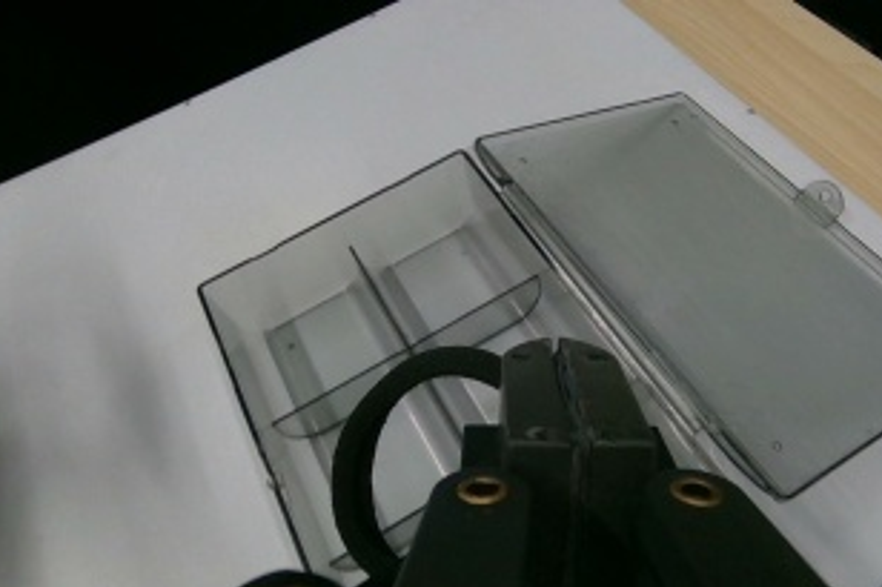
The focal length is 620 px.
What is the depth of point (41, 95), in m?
0.40
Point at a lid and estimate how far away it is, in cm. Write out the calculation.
Location: (791, 345)
Edges: (582, 115), (881, 431)
Size in the image = sqrt((881 - 582)^2 + (431 - 115)^2) = 435 px
Actual size: about 18.4 cm
Distance = focal length * actual size / size in the image = 620 * 18.4 / 435 = 26.2 cm
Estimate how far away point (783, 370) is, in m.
0.24
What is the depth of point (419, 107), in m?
0.35
